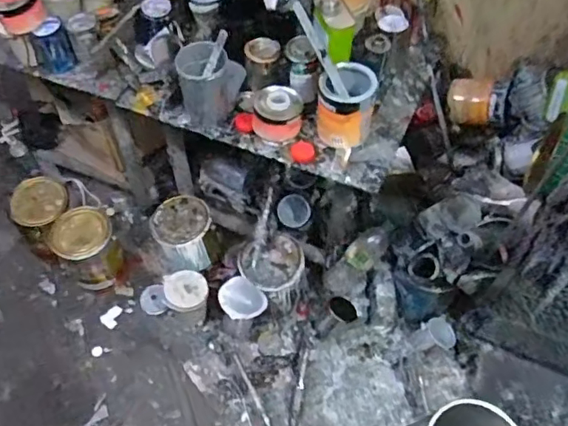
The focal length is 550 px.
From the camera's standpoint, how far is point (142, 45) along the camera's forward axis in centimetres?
125.0

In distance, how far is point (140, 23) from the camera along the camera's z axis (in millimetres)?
1243

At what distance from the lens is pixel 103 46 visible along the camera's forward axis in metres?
1.22

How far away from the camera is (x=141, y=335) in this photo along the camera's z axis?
4.763 feet

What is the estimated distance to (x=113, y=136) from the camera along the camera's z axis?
1430mm

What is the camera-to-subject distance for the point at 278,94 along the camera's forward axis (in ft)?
3.65

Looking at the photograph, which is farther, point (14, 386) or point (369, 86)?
point (14, 386)

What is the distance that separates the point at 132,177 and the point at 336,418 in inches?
33.45

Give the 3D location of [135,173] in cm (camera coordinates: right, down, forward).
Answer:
(-42.0, -11.2, 153.6)

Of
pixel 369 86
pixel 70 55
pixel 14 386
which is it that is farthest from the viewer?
pixel 14 386

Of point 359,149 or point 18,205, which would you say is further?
point 18,205

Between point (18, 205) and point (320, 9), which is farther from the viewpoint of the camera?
point (18, 205)

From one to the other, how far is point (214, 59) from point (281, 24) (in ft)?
0.82

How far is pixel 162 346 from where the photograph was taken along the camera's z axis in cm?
142.8

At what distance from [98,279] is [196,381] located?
39.2 cm

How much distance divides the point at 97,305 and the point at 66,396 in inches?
10.32

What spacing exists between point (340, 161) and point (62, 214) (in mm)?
791

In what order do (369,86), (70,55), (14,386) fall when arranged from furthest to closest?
(14,386) > (70,55) > (369,86)

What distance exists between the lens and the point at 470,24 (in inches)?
50.59

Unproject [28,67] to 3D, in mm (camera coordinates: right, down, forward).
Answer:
(-588, -334, 1240)

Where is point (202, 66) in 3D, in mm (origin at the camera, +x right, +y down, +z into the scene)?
(-168, -299, 1123)

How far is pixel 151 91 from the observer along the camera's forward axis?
4.020 ft

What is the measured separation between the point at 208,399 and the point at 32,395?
0.45 meters
